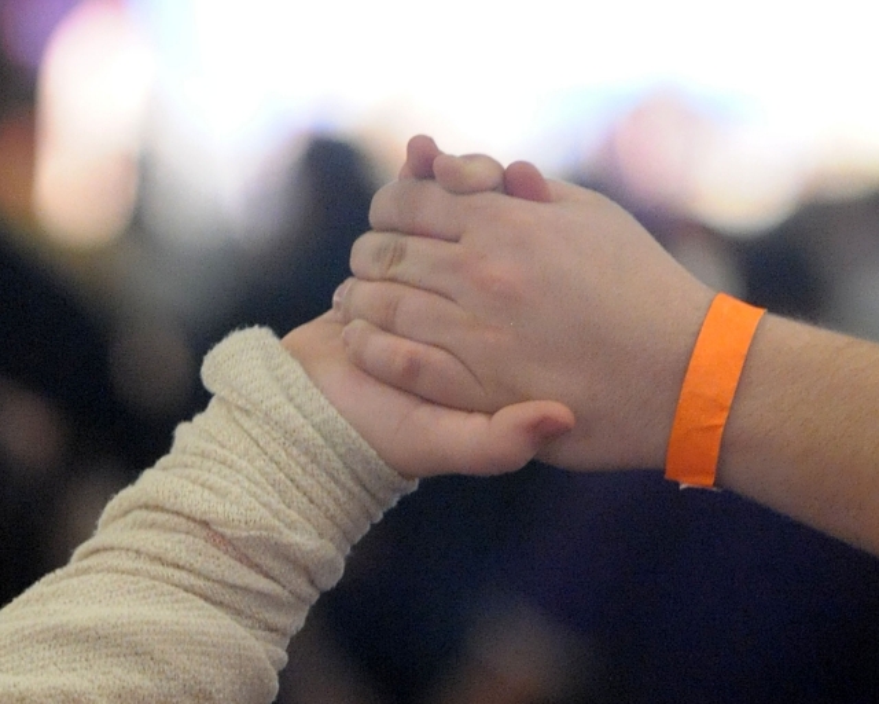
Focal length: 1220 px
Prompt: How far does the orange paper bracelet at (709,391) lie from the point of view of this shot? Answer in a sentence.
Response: The estimated depth of the orange paper bracelet at (709,391) from the camera is 38.0 cm.

